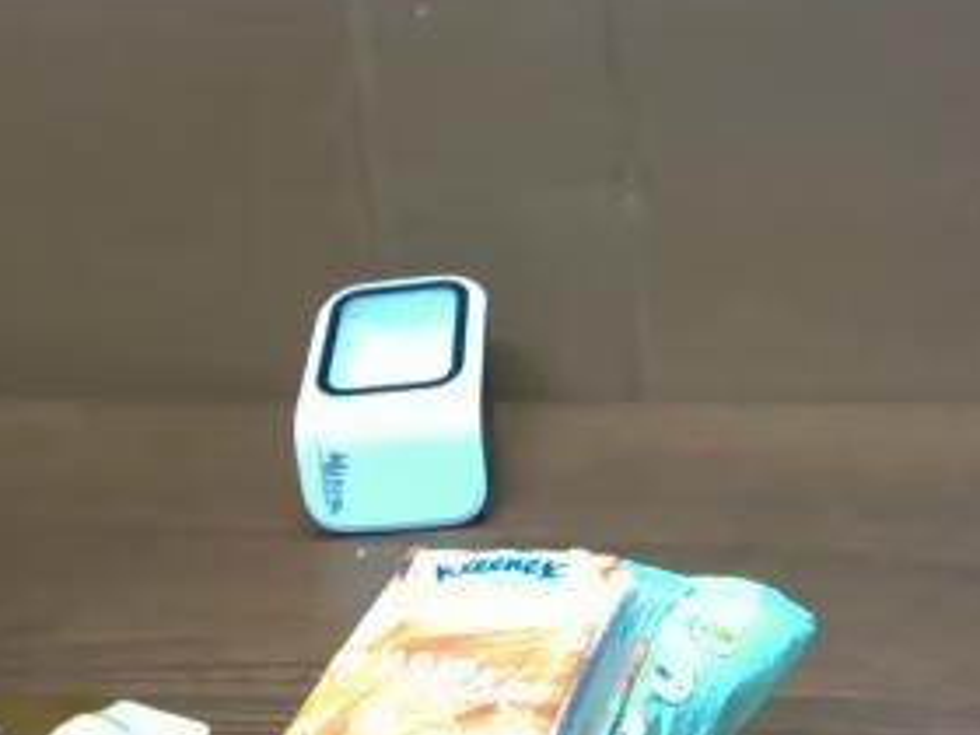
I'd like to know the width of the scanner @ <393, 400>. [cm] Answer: Around 9 cm, I'd say.
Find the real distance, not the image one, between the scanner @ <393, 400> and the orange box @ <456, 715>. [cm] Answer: The distance is about 33 cm.
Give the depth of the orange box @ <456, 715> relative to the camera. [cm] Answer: 21 cm or so.
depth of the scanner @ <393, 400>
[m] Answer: It's 0.53 m away.
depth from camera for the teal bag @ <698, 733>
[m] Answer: 0.24 m or so.
